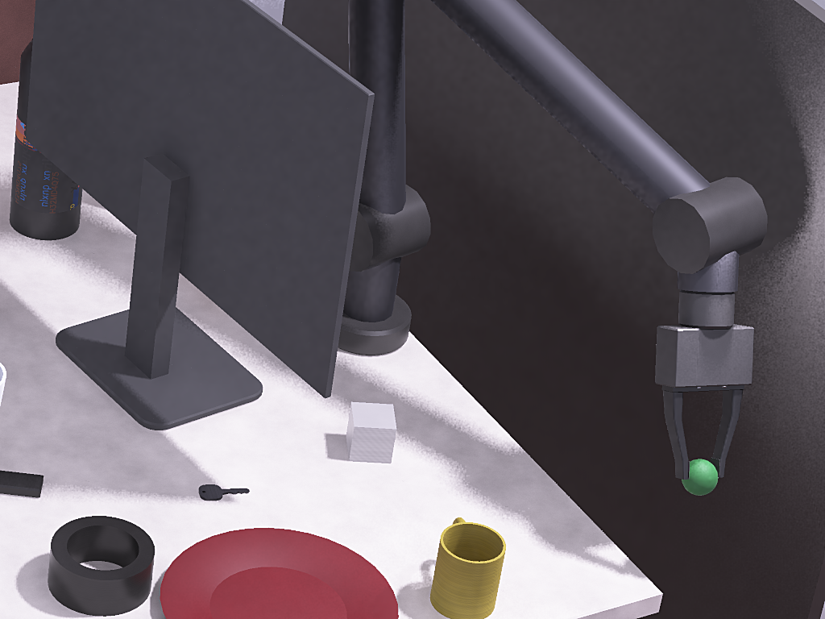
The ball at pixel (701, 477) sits 3.14 metres from the camera.
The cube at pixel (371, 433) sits 3.29 metres from the camera.
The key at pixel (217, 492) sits 3.22 metres from the camera.
